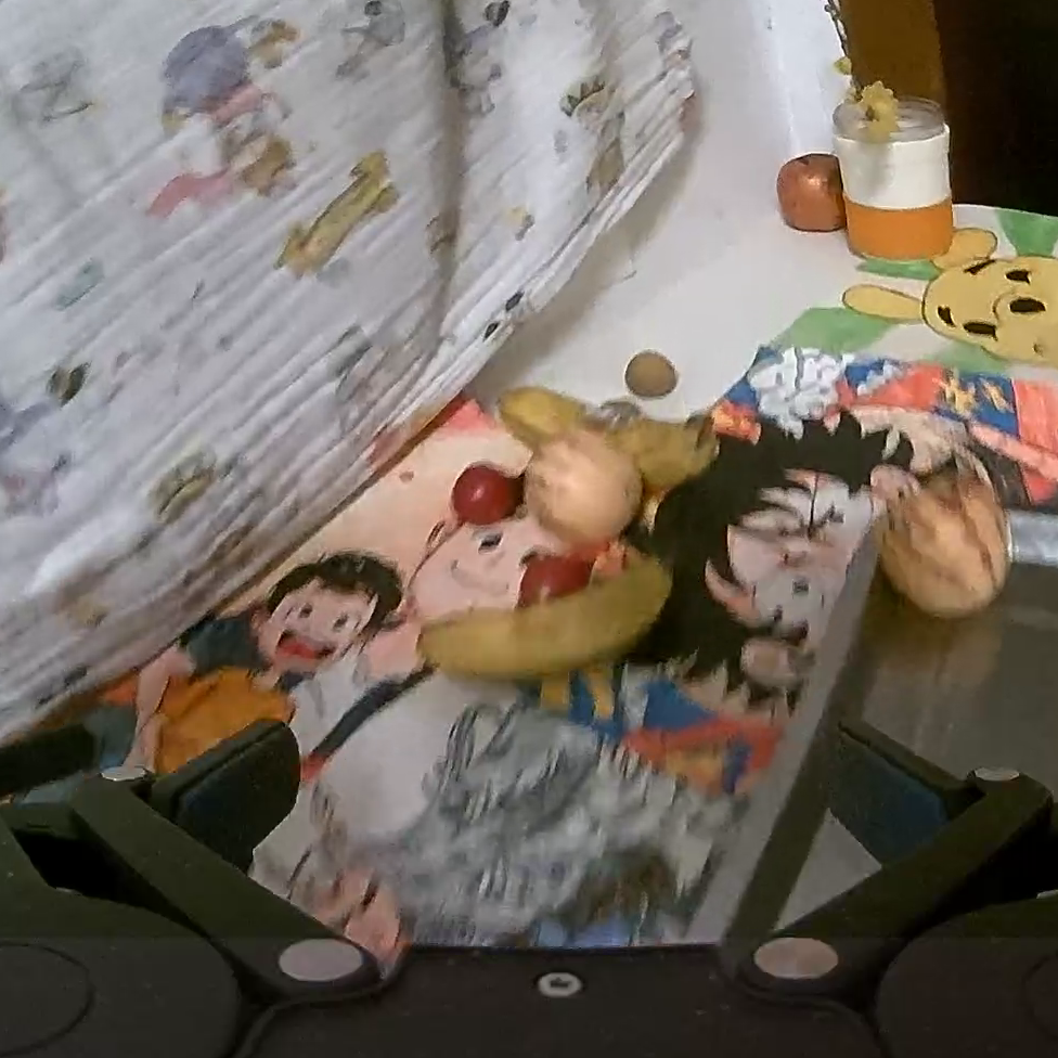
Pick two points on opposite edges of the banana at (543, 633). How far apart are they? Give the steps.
Actual span ≈ 9.5 cm
Edges: (440, 669), (668, 591)
Apparent span = √((668 − 440)² + (669 − 591)²) = 241 px
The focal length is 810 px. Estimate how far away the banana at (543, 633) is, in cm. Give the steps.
Distance from the camera = focal length × actual span / apparent span = 810 × 9.5 / 241 = 31.9 cm
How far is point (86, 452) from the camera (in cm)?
30.5
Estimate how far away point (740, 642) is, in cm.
30.9
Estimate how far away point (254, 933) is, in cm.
5.8
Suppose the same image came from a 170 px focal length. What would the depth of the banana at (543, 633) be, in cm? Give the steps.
Distance from the camera = focal length × actual span / apparent span = 170 × 9.5 / 241 = 6.7 cm
